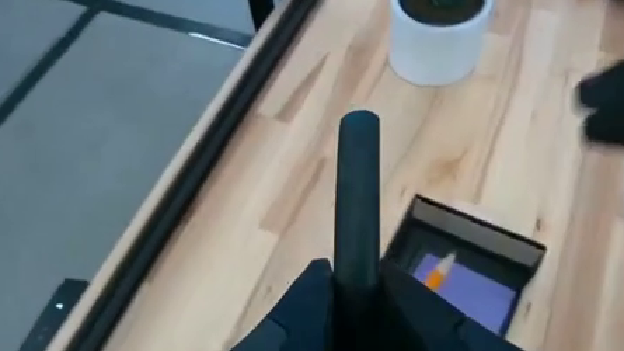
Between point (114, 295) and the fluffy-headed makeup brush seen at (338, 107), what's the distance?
fluffy-headed makeup brush not found
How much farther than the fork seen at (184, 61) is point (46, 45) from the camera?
not in view
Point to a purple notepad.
(469, 288)
